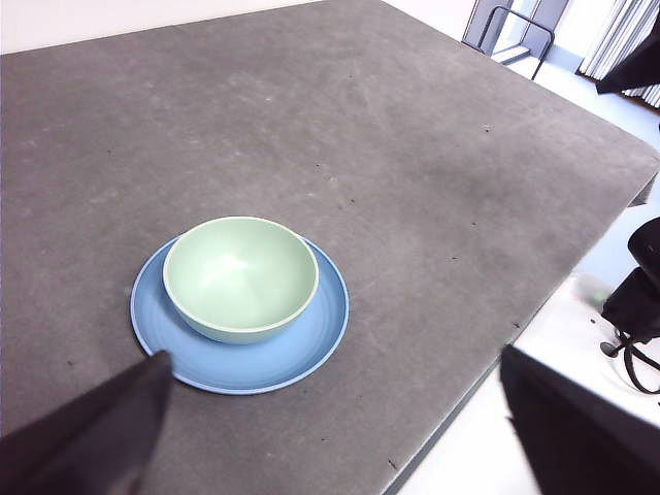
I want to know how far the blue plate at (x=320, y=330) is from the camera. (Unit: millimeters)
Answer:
Estimated at 455 millimeters.
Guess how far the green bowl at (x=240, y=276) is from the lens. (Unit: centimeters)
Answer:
Roughly 48.2 centimeters from the viewpoint.
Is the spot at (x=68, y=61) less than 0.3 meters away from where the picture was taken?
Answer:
no
